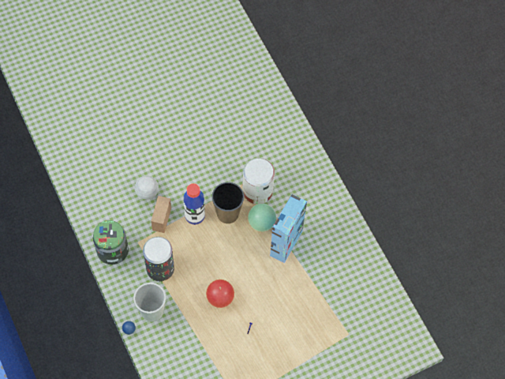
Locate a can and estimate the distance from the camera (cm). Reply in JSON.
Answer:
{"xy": [158, 259], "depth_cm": 244.0}

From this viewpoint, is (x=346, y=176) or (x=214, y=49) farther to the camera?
(x=346, y=176)

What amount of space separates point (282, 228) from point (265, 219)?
134mm

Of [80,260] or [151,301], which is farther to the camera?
[80,260]

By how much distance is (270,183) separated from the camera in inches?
100.59

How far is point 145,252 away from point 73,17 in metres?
0.756

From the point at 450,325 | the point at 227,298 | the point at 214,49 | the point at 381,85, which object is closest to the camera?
the point at 227,298

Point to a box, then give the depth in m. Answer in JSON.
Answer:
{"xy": [288, 228], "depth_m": 2.427}

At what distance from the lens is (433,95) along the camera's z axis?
12.185ft

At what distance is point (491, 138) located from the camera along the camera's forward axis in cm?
364.8

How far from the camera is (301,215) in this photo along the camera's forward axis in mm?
2476

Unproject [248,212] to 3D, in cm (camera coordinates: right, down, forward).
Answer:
(-1.0, 5.6, 262.8)

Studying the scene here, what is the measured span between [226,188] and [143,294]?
0.320 metres

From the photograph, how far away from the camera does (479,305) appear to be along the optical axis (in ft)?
11.130

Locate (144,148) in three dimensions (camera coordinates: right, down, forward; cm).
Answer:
(-26.7, -10.1, 269.7)

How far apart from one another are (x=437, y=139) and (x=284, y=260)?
49.43 inches

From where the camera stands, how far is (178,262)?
2569mm

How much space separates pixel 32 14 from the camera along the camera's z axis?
9.385 feet

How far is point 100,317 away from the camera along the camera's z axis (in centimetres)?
334.8
